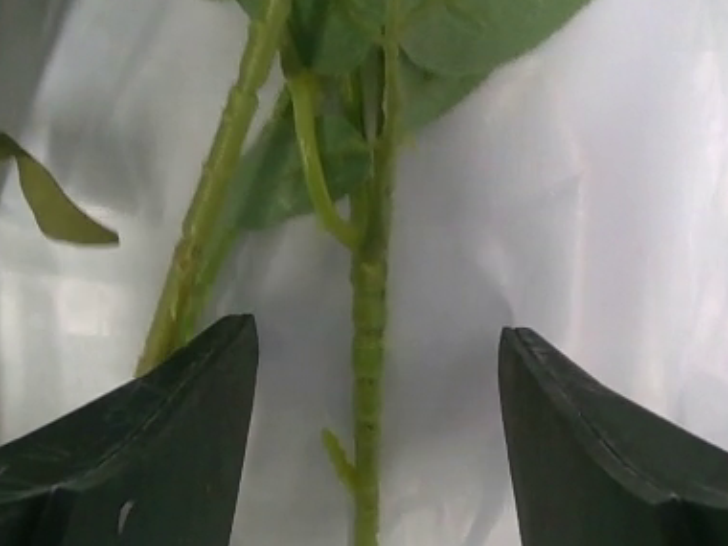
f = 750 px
**Question:** camera to the spot at pixel (77, 468) distance pls
**Answer:** About 78mm.

**Question:** The spot at pixel (682, 205) and the spot at pixel (278, 46): which of them is farther from the lens?
**Answer:** The spot at pixel (682, 205) is the farther one.

**Question:** The spot at pixel (677, 94) is how far from the camera?
**Answer:** 140mm or so.

**Question:** Calculate the distance from the spot at pixel (77, 468) to the spot at pixel (338, 20).
**Answer:** Close to 80mm.

**Question:** Figure out whether the spot at pixel (353, 422) or the spot at pixel (338, 20) is nearer the camera.
**Answer:** The closer one is the spot at pixel (338, 20).

**Question:** Tell me the distance from the viewpoint to the spot at pixel (694, 200).
**Answer:** That's 145mm.

**Question:** Can you measure the spot at pixel (694, 200) to the spot at pixel (353, 422)?
**Answer:** Around 82mm.

